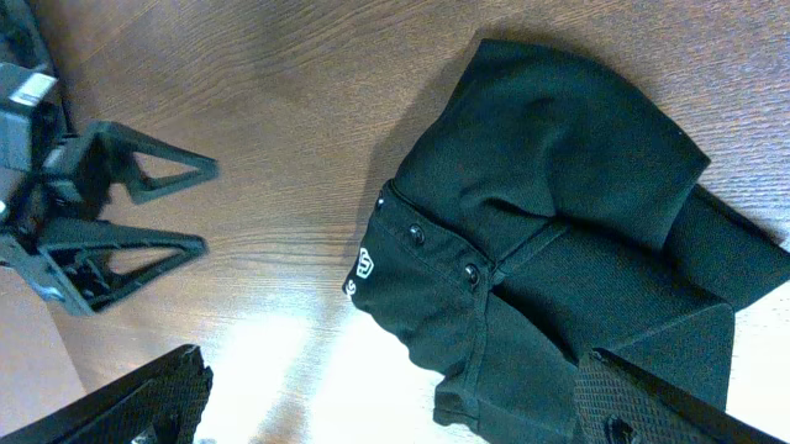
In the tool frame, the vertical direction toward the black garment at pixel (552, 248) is down.
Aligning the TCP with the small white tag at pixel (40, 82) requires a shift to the left.
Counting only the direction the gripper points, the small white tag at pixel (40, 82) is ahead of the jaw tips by 0.145 m.
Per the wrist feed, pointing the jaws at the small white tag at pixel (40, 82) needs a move up.
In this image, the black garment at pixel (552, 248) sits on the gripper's right.
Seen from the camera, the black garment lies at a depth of 0.201 m.
